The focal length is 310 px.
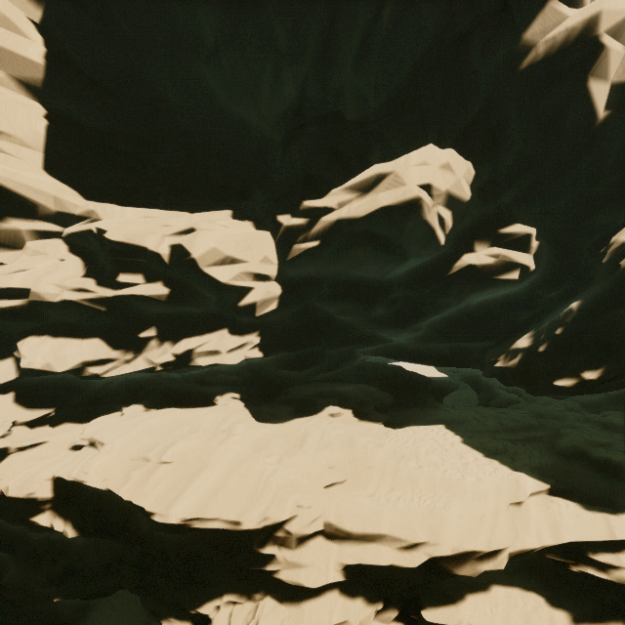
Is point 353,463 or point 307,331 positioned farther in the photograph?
point 307,331

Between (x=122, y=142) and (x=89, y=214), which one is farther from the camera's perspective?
(x=122, y=142)

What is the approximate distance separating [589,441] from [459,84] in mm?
13647

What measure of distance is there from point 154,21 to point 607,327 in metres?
21.0

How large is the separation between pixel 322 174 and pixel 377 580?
1455 centimetres

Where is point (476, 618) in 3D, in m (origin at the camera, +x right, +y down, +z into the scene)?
(4.30, 8.05, 8.22)

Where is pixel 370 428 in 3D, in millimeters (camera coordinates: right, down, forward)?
(2654, 5286, 14273)

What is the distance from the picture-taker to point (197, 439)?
38.0 ft

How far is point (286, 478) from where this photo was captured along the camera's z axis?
31.7ft

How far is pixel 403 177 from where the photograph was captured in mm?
9930

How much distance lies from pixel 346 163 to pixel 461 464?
39.8 feet

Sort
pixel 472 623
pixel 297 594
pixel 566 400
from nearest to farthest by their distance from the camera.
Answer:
1. pixel 472 623
2. pixel 297 594
3. pixel 566 400

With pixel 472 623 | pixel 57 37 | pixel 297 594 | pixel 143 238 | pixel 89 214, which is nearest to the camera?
pixel 472 623

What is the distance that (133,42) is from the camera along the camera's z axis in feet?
44.2

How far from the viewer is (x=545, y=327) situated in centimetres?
1212

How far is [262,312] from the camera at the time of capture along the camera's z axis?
12.9 metres

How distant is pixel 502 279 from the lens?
1200 cm

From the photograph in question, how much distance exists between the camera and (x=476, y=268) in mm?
11812

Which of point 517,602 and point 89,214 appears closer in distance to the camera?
point 517,602

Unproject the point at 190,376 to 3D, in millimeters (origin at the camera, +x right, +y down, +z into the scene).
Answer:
(-5751, 3026, 14781)

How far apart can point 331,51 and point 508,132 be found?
7.46m

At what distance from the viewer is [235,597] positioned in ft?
32.5

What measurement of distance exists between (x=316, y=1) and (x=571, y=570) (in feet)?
66.2
